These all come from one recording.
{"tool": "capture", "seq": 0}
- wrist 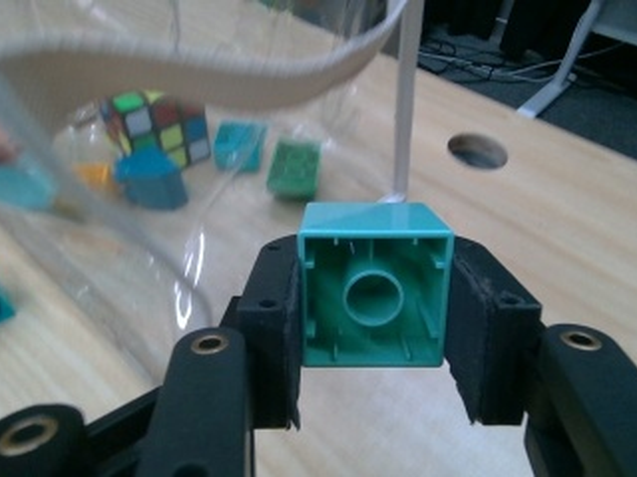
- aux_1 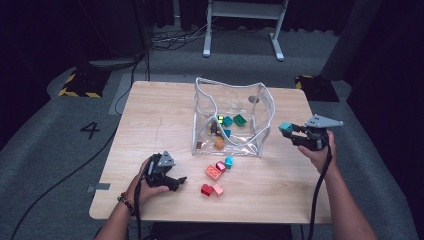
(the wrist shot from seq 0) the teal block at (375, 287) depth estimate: 4 inches
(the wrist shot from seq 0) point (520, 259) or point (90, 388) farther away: Point (520, 259)
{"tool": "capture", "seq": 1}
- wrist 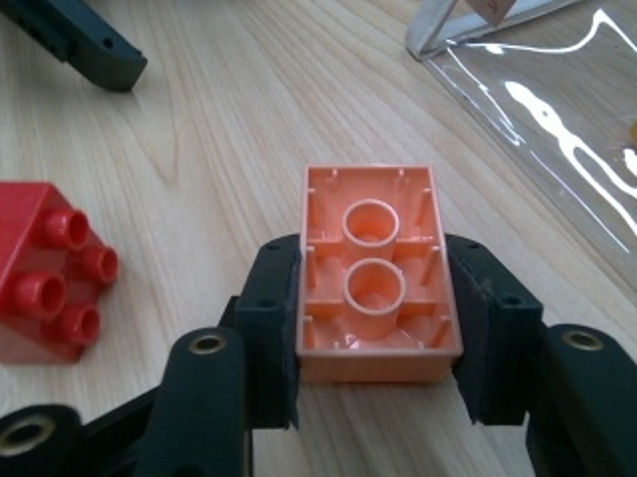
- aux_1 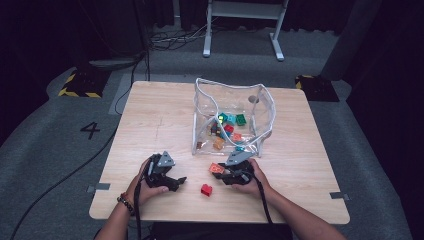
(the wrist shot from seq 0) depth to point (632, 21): 58 inches
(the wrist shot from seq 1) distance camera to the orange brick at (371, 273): 3 inches
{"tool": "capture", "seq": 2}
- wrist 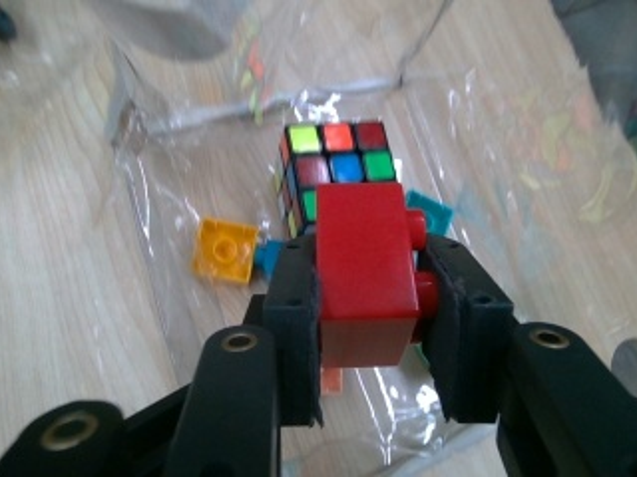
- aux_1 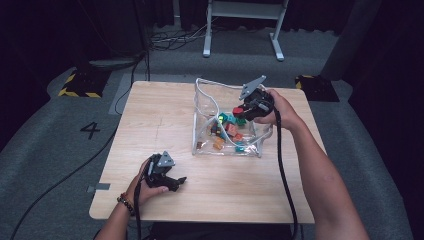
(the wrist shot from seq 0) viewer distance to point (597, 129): 61 inches
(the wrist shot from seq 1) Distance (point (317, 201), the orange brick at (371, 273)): 1 inch
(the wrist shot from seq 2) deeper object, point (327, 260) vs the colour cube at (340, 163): The colour cube at (340, 163)
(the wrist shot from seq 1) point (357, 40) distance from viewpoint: 7 inches
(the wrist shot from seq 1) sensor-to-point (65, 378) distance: 4 inches
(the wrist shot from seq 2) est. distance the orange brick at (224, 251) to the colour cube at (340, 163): 3 inches
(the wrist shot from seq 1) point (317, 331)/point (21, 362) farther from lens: Point (21, 362)
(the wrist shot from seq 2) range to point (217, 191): 11 inches
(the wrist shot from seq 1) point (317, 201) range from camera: 4 inches
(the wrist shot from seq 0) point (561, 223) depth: 12 inches
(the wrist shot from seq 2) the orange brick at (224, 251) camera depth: 9 inches
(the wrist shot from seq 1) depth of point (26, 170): 6 inches
